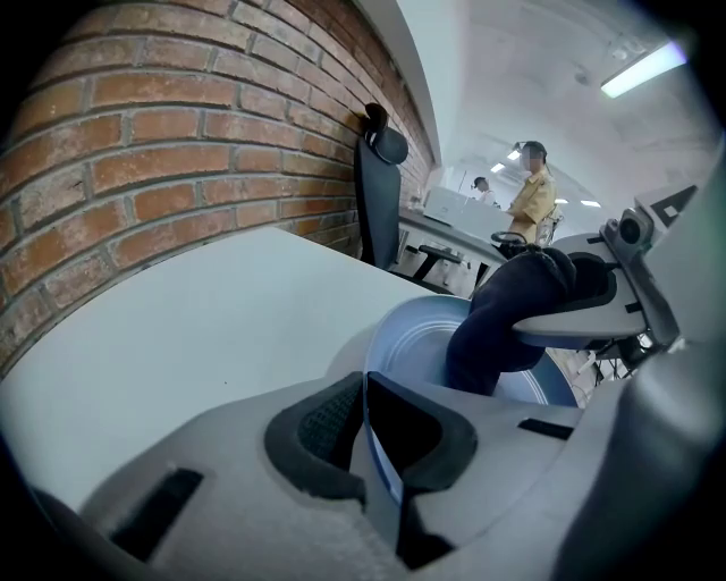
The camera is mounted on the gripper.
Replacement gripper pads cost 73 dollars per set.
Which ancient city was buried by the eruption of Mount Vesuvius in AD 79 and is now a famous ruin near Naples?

The city was Pompeii.

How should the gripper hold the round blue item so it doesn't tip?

Grip the rim and keep it level.

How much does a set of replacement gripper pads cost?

A set of replacement gripper pads costs 73 dollars.

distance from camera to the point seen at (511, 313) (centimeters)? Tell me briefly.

Approximately 9.5 centimeters.

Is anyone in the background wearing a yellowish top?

Yes, a person in the background is wearing a yellowish top.

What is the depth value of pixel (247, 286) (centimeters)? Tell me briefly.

19.9 centimeters or so.

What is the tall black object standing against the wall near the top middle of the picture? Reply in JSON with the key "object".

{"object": "office chair"}

